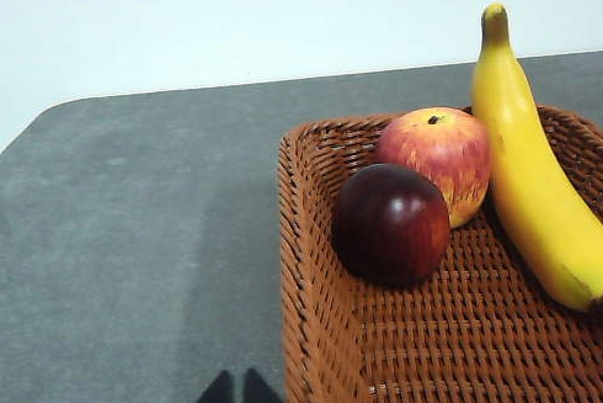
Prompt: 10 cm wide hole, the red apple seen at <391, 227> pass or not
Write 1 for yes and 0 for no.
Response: 1

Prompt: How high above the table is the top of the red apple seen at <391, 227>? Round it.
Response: 7 cm.

